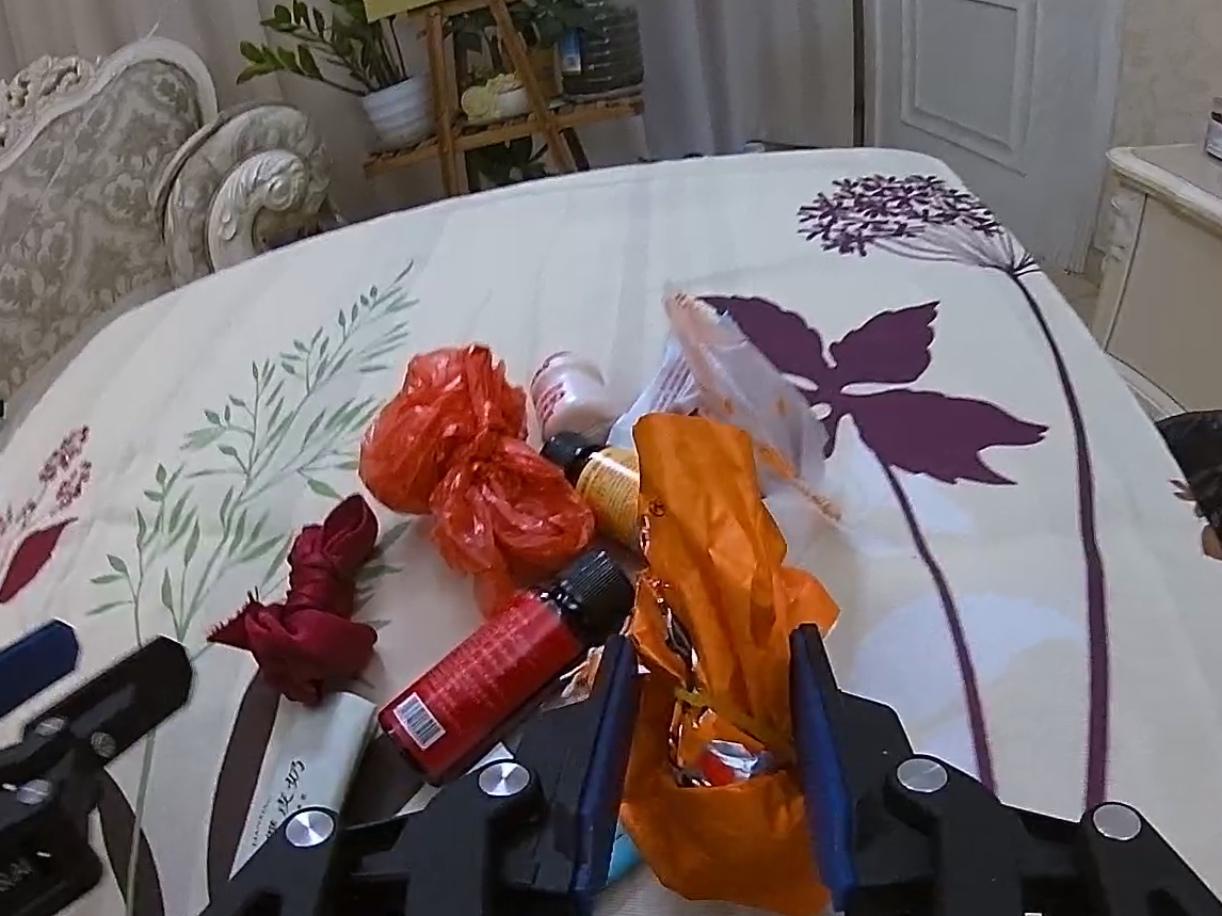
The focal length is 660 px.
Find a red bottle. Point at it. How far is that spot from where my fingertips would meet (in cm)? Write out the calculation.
Where the fingertips would meet: at (714, 672), depth ≈ 12.9 cm
Red bottle: at (500, 673), depth ≈ 14.3 cm
Forward = object depth - fingertip depth = 14.3 - 12.9 = 1.4 cm
Right of the fingertips ≈ -4.9 cm
Down from the fingertips ≈ 0.6 cm
Total distance = √(forward² + right² + down²) = √(1.4² + (-4.9)² + 0.6²) = 5.1 cm
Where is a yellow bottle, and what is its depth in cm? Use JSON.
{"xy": [612, 486], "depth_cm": 17.6}
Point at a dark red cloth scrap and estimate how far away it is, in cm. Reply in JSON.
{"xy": [319, 609], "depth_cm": 16.1}
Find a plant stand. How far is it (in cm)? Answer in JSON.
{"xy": [448, 111], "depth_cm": 102.9}
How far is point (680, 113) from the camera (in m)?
1.740
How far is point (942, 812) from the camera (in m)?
0.067
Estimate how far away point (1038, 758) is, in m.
0.129
